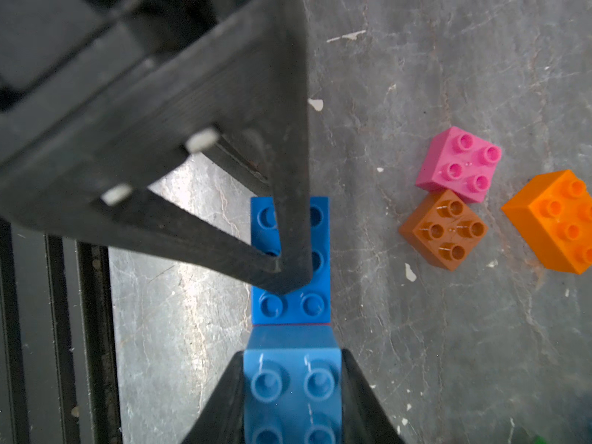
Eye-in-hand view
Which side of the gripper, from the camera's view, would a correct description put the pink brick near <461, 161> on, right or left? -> Right.
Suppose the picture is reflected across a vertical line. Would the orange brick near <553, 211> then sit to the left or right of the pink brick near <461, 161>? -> Left.
